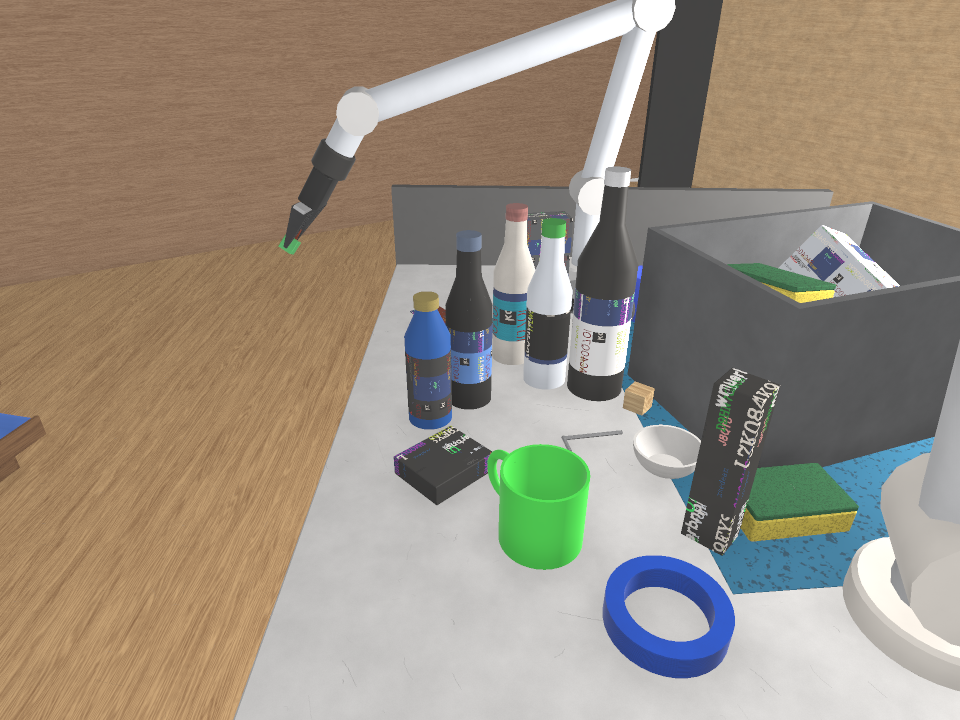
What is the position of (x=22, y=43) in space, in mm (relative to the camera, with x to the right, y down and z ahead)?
(-2085, -1442, 2909)

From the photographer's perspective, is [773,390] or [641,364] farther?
[641,364]

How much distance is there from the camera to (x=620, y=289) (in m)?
0.788

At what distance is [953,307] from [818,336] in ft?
0.607

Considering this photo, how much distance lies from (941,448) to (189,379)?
249.8 cm

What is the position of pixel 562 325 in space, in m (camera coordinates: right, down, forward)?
(0.110, -0.046, 0.849)

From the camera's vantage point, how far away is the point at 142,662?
56.48 inches

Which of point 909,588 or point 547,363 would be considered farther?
point 547,363

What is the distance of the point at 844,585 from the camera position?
585 millimetres

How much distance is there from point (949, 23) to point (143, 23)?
4.186 metres

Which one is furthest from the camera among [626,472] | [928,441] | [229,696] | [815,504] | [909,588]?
[229,696]

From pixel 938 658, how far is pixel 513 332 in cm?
59.3

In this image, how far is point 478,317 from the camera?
2.571 feet

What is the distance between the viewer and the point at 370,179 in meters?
4.079

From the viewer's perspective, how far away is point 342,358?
2.643 m

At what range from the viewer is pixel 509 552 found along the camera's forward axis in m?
0.621

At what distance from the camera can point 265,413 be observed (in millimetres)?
2292
